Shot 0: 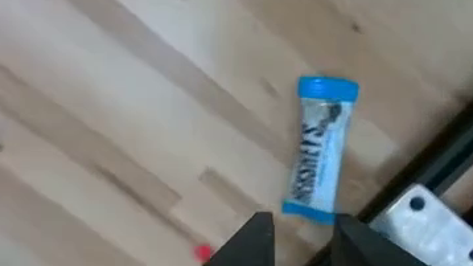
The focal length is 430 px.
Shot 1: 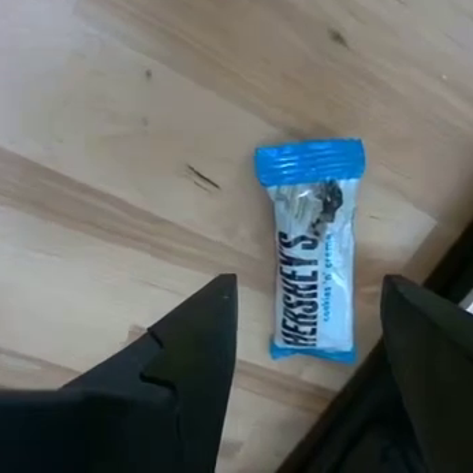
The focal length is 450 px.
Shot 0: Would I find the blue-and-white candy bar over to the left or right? right
